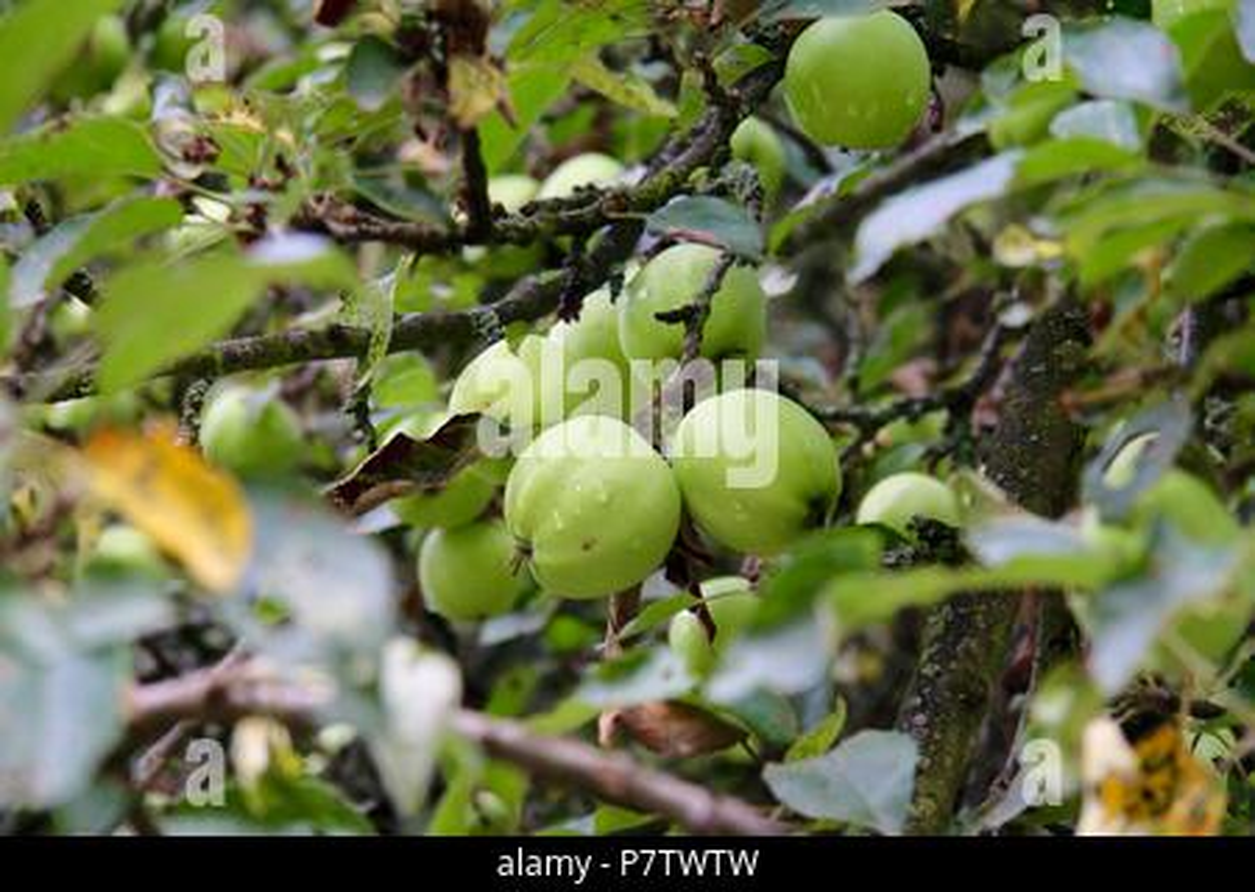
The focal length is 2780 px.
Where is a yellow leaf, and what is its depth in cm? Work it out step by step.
Location: (174, 500)
Opposite edges: (96, 433), (246, 564)
Apparent size = sqrt((246 - 96)**2 + (564 - 433)**2) = 199 px
True size ~ 5.2 cm
Distance = focal length * true size / apparent size = 2780 * 5.2 / 199 = 72.6 cm
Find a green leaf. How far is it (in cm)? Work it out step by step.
Location: (199, 302)
Opposite edges: (101, 338), (333, 249)
Apparent size = sqrt((333 - 101)**2 + (338 - 249)**2) = 248 px
True size ~ 6.7 cm
Distance = focal length * true size / apparent size = 2780 * 6.7 / 248 = 75.1 cm
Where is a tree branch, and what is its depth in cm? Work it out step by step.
Location: (469, 726)
Opposite edges: (140, 687), (782, 826)
Apparent size = sqrt((782 - 140)**2 + (826 - 687)**2) = 657 px
True size ~ 17.7 cm
Distance = focal length * true size / apparent size = 2780 * 17.7 / 657 = 74.9 cm
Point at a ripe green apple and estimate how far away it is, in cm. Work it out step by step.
Location: (592, 508)
Opposite edges: (575, 419), (609, 592)
Apparent size = sqrt((609 - 575)**2 + (592 - 419)**2) = 176 px
True size ~ 6.8 cm
Distance = focal length * true size / apparent size = 2780 * 6.8 / 176 = 107.4 cm
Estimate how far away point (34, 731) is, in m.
0.701
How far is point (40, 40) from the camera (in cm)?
80.9
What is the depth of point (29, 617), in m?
0.720
